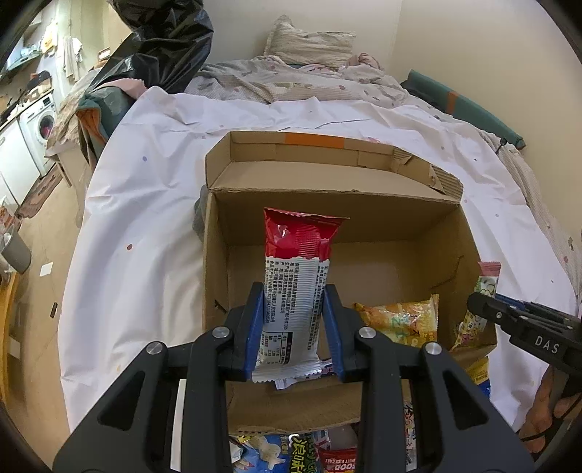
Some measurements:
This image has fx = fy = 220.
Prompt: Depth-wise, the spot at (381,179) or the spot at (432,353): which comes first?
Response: the spot at (432,353)

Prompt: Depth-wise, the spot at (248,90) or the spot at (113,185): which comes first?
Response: the spot at (113,185)

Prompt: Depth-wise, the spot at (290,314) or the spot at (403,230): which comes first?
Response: the spot at (290,314)

